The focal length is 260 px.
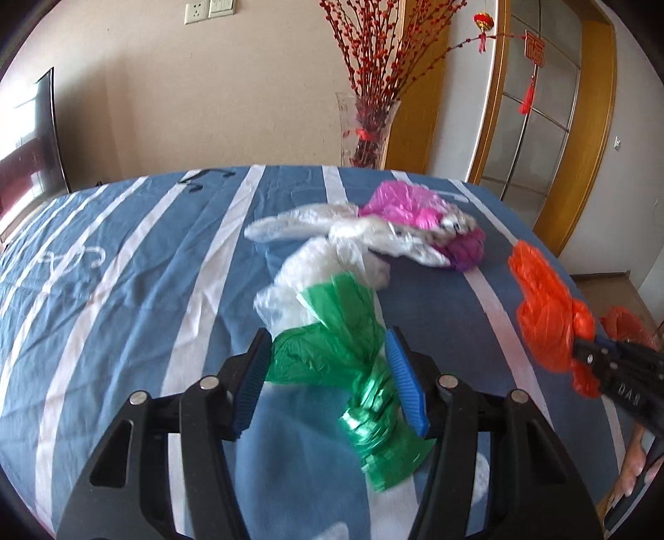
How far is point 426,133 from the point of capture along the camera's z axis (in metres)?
0.72

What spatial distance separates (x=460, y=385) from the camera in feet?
0.23

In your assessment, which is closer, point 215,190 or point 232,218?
point 232,218

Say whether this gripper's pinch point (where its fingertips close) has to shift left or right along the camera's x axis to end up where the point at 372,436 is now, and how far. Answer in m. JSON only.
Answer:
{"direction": "right", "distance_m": 0.021}

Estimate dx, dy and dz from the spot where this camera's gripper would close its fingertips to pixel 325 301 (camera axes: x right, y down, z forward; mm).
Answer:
(-3, -17, 22)

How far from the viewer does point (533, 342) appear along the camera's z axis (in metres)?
0.13

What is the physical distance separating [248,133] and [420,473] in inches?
34.79

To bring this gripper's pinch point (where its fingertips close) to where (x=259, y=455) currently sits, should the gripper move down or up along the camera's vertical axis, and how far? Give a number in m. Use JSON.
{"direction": "down", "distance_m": 0.067}

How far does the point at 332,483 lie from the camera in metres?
0.10

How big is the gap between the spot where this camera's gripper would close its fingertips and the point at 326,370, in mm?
19

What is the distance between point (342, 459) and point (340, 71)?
0.86m

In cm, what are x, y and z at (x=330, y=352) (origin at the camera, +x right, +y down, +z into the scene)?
(0.0, 4.3, 13.2)

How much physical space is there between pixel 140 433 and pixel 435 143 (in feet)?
3.18

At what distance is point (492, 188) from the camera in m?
1.20

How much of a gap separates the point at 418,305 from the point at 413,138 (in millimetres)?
737

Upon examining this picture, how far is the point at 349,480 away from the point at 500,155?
1.52 meters

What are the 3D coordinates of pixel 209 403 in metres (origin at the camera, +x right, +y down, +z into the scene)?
(-0.037, 0.040, 0.063)

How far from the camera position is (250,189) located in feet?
1.14

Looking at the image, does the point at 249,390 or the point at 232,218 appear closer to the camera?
the point at 249,390

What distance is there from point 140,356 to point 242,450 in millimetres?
104

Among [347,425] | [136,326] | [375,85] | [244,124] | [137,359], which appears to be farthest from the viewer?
[244,124]

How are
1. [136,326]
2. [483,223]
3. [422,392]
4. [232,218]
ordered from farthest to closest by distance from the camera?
[483,223], [232,218], [136,326], [422,392]

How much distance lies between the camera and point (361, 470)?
109 mm

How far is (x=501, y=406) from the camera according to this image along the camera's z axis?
2.41 inches

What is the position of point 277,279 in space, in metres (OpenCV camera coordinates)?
(-0.040, 0.006, 0.189)

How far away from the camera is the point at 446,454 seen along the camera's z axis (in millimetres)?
46

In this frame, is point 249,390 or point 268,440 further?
point 268,440
